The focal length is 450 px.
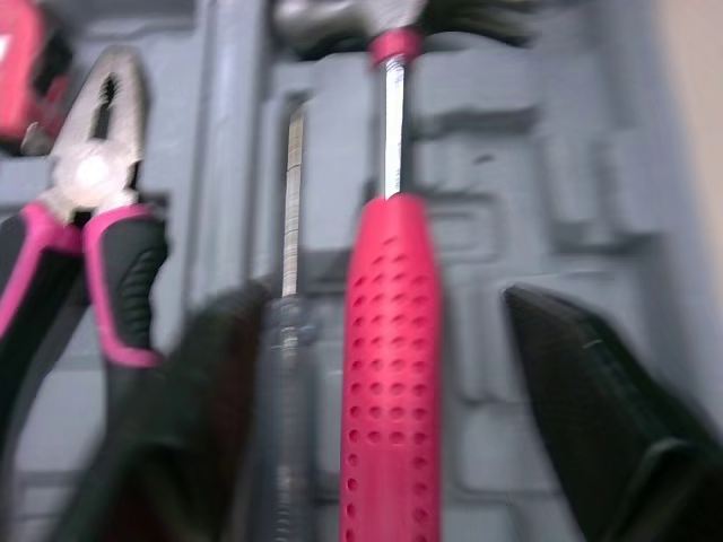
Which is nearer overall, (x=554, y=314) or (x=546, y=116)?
(x=554, y=314)

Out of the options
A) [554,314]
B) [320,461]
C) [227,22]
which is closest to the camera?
[554,314]

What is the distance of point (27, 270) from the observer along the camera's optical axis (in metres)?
0.114

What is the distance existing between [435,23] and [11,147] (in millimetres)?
135

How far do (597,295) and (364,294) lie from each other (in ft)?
0.201

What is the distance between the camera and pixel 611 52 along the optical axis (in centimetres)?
12.6

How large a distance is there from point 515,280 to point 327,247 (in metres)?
0.050

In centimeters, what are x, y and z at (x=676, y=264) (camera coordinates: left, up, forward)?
(-7.6, 0.2, 10.5)

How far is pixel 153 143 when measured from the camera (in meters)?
0.128

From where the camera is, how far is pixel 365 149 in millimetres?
124

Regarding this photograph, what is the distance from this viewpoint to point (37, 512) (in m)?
0.115

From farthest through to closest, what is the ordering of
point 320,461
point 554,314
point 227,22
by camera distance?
point 227,22 > point 320,461 > point 554,314

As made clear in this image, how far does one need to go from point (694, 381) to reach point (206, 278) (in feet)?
0.393

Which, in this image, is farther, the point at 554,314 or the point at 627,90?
the point at 627,90

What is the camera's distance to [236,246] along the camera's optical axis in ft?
0.387

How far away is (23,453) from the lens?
0.393ft

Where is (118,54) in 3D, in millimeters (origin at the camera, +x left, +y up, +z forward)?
(79, 70, 140)

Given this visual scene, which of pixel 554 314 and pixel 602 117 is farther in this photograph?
pixel 602 117

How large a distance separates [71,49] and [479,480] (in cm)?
18.4

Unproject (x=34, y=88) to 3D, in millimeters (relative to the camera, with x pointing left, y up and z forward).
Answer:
(102, 57, 134)

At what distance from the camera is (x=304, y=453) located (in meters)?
0.108

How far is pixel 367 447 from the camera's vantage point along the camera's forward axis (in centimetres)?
9.0
